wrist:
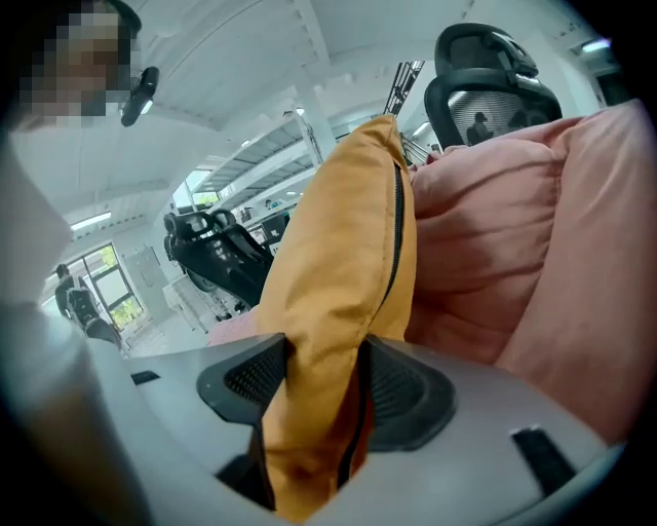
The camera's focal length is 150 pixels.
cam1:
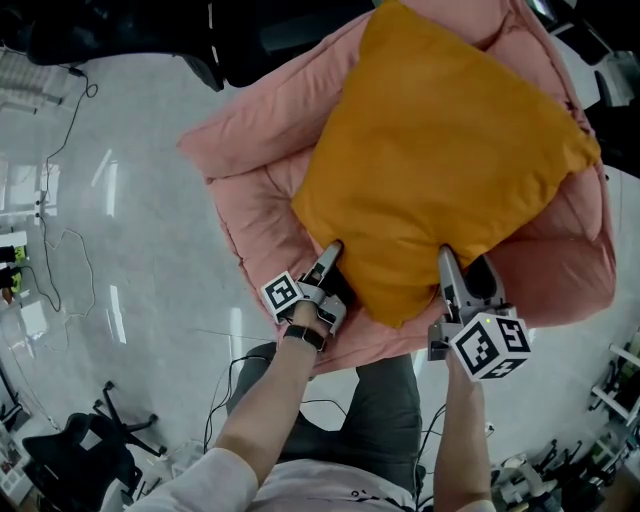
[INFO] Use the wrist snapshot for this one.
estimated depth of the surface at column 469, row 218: 13.8 centimeters
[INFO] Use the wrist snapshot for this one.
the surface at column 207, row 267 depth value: 64.1 centimeters
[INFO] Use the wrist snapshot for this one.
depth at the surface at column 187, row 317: 175.8 centimeters
